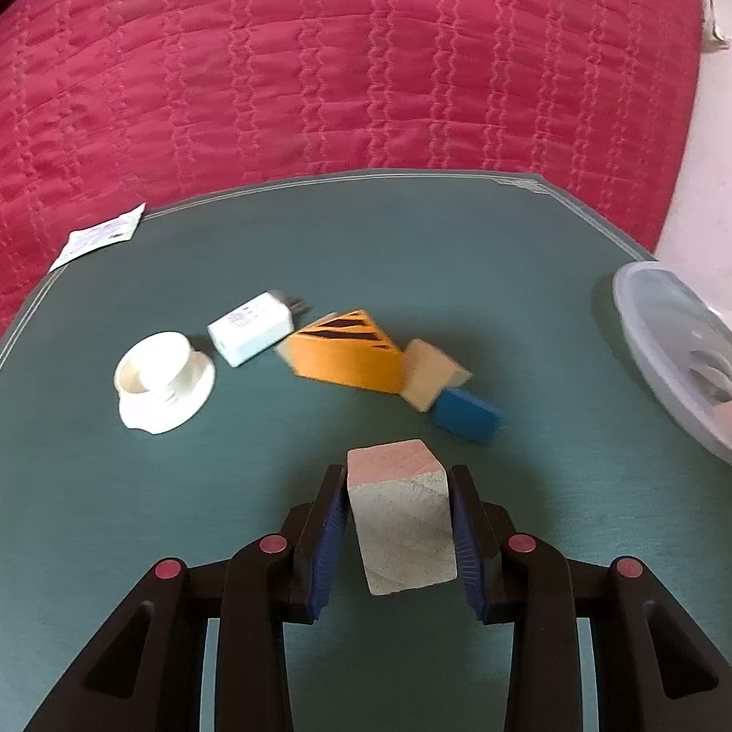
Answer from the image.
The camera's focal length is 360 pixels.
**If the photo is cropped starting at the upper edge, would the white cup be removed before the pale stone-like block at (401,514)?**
Yes

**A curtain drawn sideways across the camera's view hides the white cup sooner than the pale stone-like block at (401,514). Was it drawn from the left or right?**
Left

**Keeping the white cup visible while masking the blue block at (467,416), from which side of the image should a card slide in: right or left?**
Right

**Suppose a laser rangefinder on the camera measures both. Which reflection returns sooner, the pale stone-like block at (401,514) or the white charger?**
The pale stone-like block

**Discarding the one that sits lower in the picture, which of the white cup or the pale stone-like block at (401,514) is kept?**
The white cup

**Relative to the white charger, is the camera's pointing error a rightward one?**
Yes

